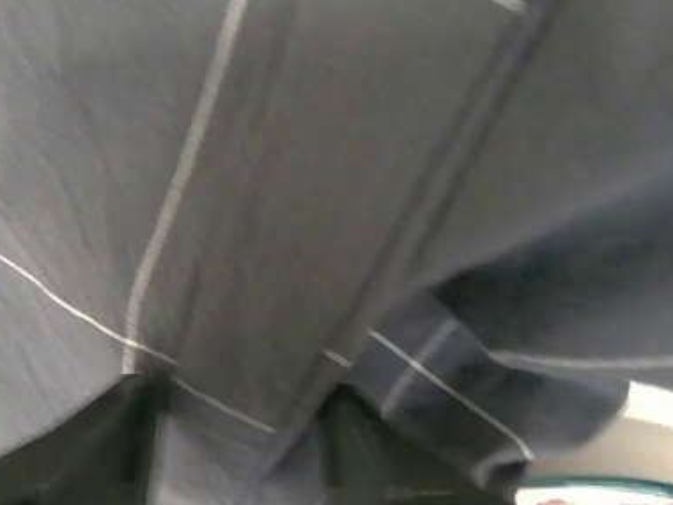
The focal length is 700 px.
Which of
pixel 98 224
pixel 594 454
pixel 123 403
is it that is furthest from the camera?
pixel 594 454

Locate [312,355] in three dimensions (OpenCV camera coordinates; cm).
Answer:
(-0.5, 2.1, 13.8)

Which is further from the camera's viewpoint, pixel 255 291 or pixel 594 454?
pixel 594 454

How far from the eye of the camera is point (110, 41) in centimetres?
12.9

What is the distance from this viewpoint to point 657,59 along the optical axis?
0.380 feet

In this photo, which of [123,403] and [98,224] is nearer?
[123,403]

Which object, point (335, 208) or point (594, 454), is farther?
point (594, 454)

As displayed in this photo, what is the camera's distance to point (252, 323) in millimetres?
138

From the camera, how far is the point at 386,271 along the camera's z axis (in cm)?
13.3

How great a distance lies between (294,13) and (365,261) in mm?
45

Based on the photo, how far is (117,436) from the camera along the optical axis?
0.339ft

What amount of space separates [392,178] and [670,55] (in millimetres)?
46

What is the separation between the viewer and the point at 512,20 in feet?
0.40

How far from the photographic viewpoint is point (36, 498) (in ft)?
0.25

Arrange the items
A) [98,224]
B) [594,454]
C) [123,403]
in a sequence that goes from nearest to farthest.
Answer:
[123,403] < [98,224] < [594,454]

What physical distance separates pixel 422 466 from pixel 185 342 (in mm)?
65

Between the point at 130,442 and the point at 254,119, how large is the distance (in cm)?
6.1

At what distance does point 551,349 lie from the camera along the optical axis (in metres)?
0.13

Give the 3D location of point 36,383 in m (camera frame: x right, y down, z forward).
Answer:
(-0.073, 0.032, 0.161)

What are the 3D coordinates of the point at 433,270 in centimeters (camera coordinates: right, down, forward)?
(1.8, 0.3, 13.1)

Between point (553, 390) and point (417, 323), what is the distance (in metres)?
0.03

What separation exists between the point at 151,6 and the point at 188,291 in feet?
0.18

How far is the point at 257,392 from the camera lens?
14.2 centimetres
